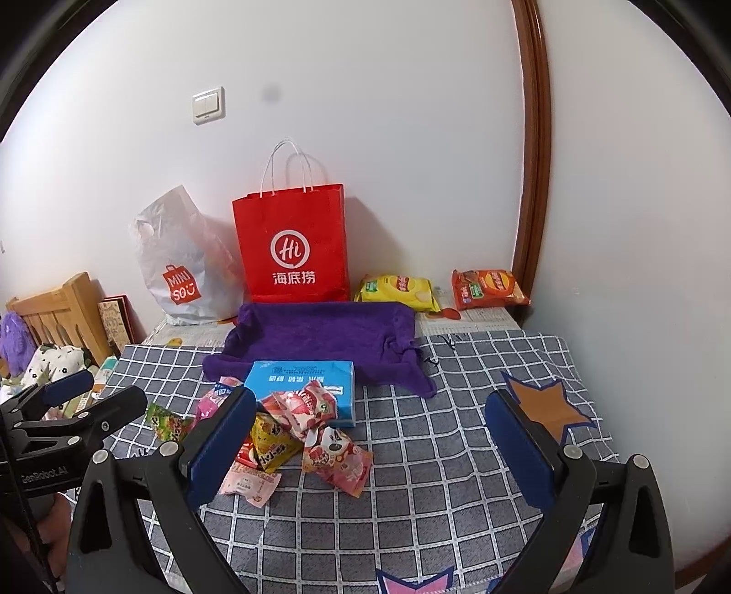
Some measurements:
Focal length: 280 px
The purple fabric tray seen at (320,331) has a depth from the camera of 55.9 centimeters.
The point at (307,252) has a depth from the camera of 56.0 centimeters.
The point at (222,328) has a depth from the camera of 57.8 centimeters.
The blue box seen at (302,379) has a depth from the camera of 36.6 centimeters.
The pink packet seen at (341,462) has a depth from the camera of 27.9 centimeters.
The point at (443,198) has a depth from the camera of 62.5 centimeters.
